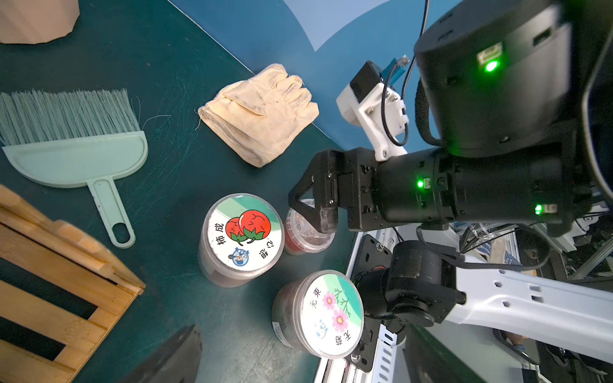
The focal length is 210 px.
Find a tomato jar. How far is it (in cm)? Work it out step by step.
Pixel: (243, 234)
Opposite edges: (201, 234), (282, 249)
Apparent size = sqrt((282 - 201)^2 + (249 - 234)^2) = 82 px
True size: about 8.0 cm
Distance from the camera = focal length * true size / apparent size = 210 * 8.0 / 82 = 20.5 cm
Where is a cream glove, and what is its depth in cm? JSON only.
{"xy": [262, 109], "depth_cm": 38.1}
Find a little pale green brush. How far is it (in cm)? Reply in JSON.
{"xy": [73, 138], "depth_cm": 23.9}
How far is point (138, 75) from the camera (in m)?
0.308
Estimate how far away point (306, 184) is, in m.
0.218
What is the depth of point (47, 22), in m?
0.251
